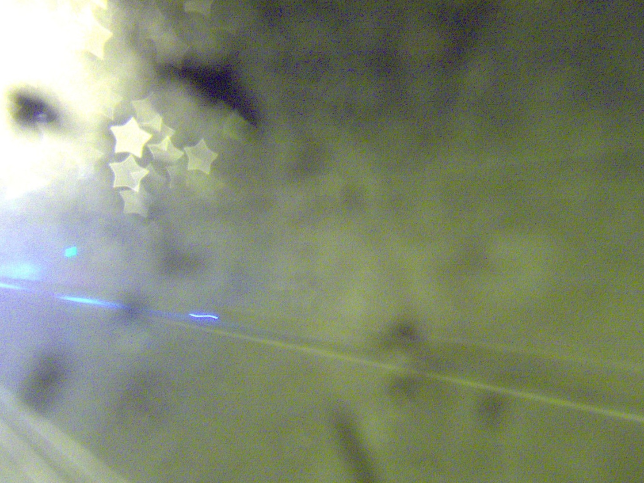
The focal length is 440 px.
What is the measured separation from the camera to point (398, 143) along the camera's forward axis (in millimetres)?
7312

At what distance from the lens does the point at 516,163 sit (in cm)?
611

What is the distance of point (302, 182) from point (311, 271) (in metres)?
1.78

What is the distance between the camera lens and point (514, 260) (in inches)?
241

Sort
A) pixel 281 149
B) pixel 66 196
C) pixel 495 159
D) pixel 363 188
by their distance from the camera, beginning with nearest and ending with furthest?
pixel 495 159, pixel 363 188, pixel 281 149, pixel 66 196

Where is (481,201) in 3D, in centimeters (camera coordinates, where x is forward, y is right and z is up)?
(648, 236, 57)

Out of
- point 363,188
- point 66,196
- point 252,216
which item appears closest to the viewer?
point 363,188

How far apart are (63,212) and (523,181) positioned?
18.0 meters

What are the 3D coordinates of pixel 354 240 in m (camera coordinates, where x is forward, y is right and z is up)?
(8.10, 0.60, 0.02)

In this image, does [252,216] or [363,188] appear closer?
[363,188]

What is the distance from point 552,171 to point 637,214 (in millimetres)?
1119

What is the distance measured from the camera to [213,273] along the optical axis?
1105cm

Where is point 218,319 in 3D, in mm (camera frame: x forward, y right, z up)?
(10602, -2470, -1808)

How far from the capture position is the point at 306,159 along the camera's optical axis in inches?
347

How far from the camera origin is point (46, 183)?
18660 mm

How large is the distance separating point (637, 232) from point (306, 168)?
5.63 meters

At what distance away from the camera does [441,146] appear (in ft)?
22.5

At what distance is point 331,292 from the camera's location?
8333 millimetres

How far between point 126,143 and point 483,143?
10.6m

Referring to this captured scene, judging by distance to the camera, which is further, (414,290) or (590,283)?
(414,290)

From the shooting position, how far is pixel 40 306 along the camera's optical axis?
11.9 metres

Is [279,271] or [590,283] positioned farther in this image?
[279,271]

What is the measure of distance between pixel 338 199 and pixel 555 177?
12.5 ft
